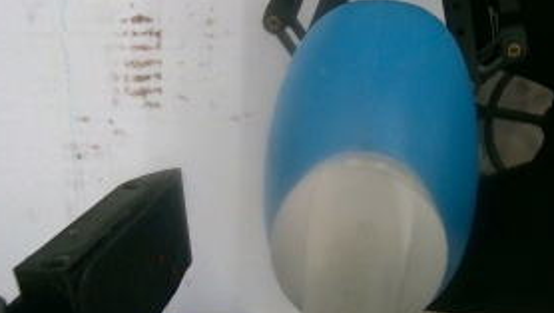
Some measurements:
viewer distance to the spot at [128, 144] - 15.5 inches.
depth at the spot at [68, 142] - 15.7 inches.
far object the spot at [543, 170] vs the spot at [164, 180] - The spot at [543, 170].
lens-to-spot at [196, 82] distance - 14.9 inches.
